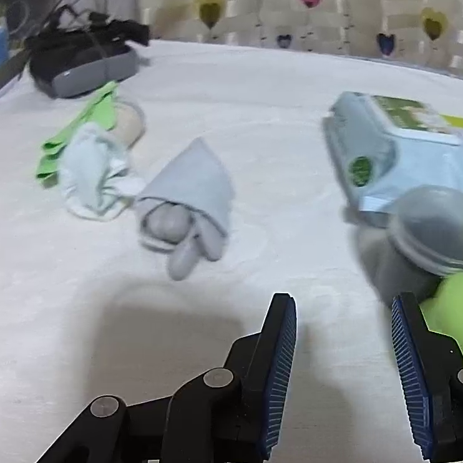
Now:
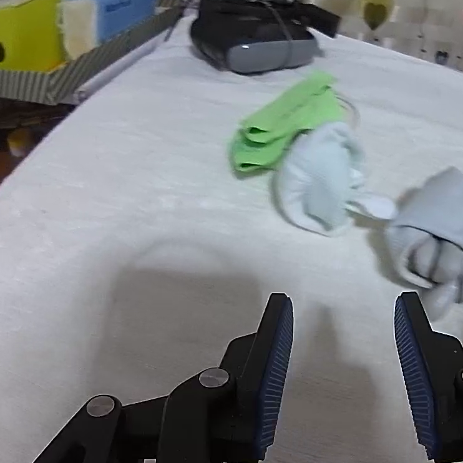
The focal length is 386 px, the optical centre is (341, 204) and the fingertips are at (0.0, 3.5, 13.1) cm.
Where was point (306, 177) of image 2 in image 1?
[71, 173]
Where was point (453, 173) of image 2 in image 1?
[197, 143]
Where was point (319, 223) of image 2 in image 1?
[92, 211]
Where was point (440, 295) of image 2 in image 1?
[179, 254]
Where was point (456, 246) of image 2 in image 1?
[183, 206]
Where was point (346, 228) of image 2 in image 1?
[117, 211]
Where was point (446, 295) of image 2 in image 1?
[183, 253]
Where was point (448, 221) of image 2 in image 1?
[180, 186]
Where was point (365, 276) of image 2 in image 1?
[129, 248]
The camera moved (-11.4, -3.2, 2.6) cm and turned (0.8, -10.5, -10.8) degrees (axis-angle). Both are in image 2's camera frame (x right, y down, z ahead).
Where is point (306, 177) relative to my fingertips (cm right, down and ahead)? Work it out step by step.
Same point in image 1: (71, 173)
Lens distortion: too large to triangulate
Depth ≈ 21.9 cm
Right of the camera = (x − centre x) × depth ÷ focal length = (306 − 341) × 21.9 ÷ 386 = -2.0 cm
Down from the camera = (y − centre y) × depth ÷ focal length = (177 − 204) × 21.9 ÷ 386 = -1.5 cm
From the fingertips = (right, down, depth) − fingertips = (-2.0, -1.5, 21.9) − (0.0, 3.5, 13.1) = (-2.0, -5.0, 8.8) cm
Is that point where the fingertips would close? no
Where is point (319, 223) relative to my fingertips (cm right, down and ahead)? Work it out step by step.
Same point in image 1: (92, 211)
Lens distortion: too large to triangulate
Depth ≈ 23.5 cm
Right of the camera = (x − centre x) × depth ÷ focal length = (319 − 341) × 23.5 ÷ 386 = -1.3 cm
Down from the camera = (y − centre y) × depth ÷ focal length = (223 − 204) × 23.5 ÷ 386 = 1.2 cm
From the fingertips = (right, down, depth) − fingertips = (-1.3, 1.2, 23.5) − (0.0, 3.5, 13.1) = (-1.3, -2.3, 10.4) cm
Is that point where the fingertips would close? no
